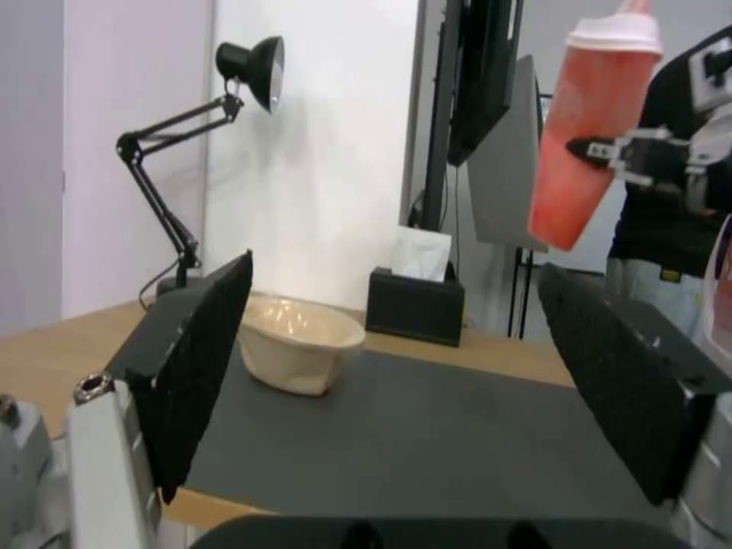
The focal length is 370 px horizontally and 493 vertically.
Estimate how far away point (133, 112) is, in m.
0.993
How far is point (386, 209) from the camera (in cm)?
94.2
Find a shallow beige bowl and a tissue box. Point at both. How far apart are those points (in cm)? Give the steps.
Shallow beige bowl: pixel (296, 344), depth ≈ 43.9 cm
Tissue box: pixel (408, 307), depth ≈ 78.0 cm
Gap across the image ≈ 17.3 cm
Depth gap = 78.0 - 43.9 = 34.1 cm
Distance = √(gap across the image² + depth gap²) = √(17.3² + 34.1²) = 38.2 cm
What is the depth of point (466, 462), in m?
0.392
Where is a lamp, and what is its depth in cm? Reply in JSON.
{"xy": [258, 67], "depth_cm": 78.5}
